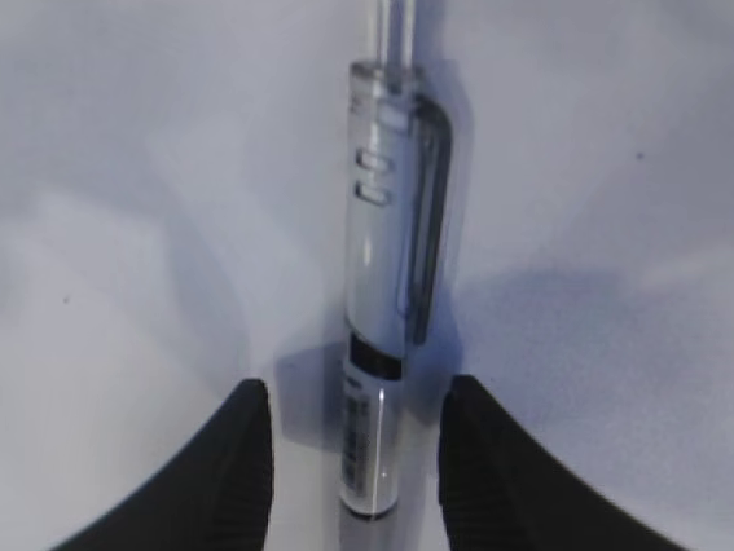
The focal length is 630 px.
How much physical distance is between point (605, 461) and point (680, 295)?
3.8 cm

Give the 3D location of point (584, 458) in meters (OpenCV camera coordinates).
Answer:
(0.043, 0.036, 0.128)

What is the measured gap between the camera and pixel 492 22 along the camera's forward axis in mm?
92

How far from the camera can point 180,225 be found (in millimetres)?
111

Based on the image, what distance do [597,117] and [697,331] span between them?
4.4cm

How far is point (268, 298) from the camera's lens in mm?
116

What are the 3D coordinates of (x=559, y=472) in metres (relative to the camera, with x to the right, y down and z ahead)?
(0.025, 0.026, 0.085)

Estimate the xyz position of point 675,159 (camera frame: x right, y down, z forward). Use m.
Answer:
(0.048, -0.018, 0.099)

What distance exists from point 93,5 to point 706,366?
0.119 metres

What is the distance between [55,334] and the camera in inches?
4.86

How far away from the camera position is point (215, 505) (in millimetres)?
80

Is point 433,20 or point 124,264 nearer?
point 433,20

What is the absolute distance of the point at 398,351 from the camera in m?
0.109

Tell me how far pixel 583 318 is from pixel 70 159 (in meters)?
0.092

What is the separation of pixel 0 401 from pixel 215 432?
0.065 metres

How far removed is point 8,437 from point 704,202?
143 millimetres

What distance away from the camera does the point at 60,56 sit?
98 millimetres

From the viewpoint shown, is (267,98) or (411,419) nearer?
(267,98)

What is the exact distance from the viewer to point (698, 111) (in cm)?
9.6

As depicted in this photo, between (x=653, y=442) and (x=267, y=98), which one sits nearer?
(x=267, y=98)

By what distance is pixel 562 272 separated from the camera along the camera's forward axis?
11.0cm
